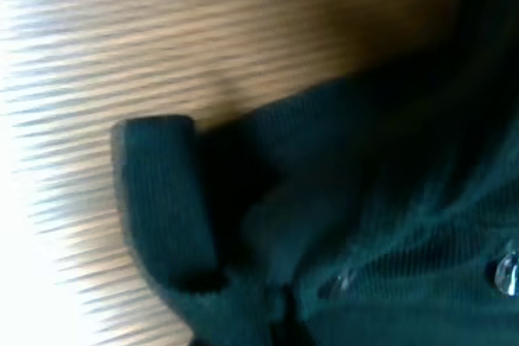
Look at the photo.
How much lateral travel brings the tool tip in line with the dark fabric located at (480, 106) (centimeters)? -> 5.2 right
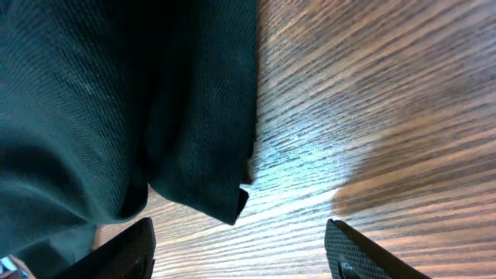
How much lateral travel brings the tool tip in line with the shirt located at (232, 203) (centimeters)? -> 0.5 left
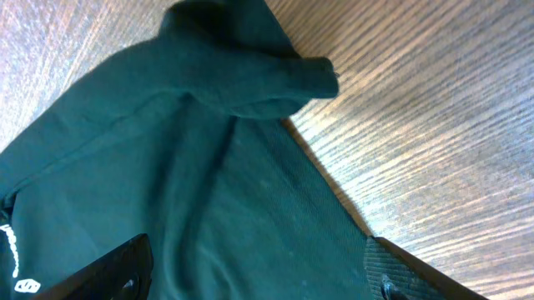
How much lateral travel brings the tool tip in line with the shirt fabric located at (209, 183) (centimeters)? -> 3.7 left
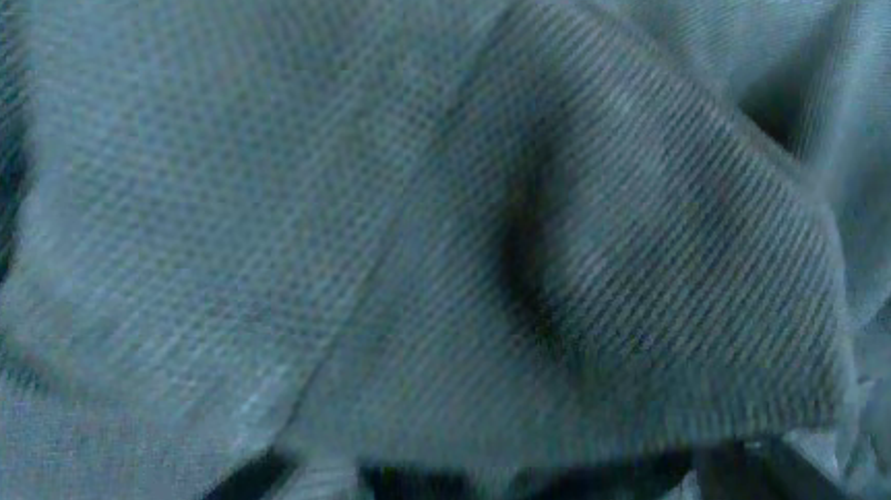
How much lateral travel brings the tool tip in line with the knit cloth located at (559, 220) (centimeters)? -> 0.4 right
